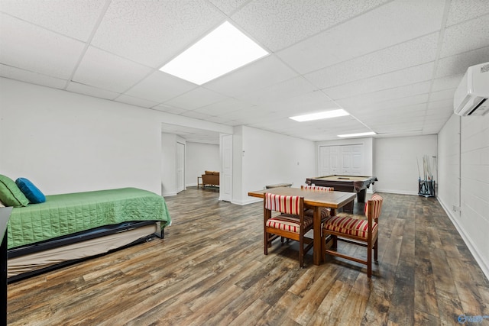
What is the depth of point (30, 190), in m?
2.299
